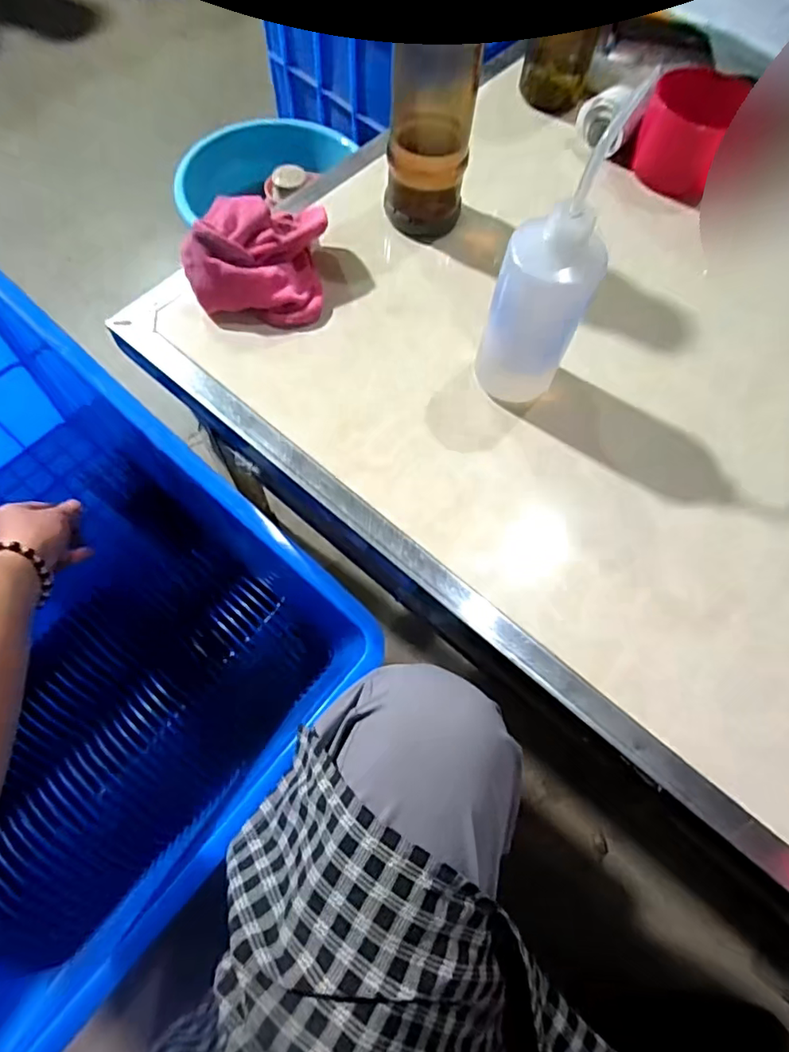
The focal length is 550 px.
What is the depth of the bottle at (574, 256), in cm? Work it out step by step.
Endpoints: (661, 66), (496, 402)
Actual size ~ 28.3 cm
Apparent size = sqrt((661 - 496)**2 + (402 - 66)**2) = 374 px
Depth = focal length * actual size / apparent size = 550 * 28.3 / 374 = 41.6 cm
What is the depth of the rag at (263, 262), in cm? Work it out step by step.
Endpoints: (181, 263), (314, 263)
Actual size ~ 12.3 cm
Apparent size = 314 - 181 = 133 px
Depth = focal length * actual size / apparent size = 550 * 12.3 / 133 = 50.9 cm
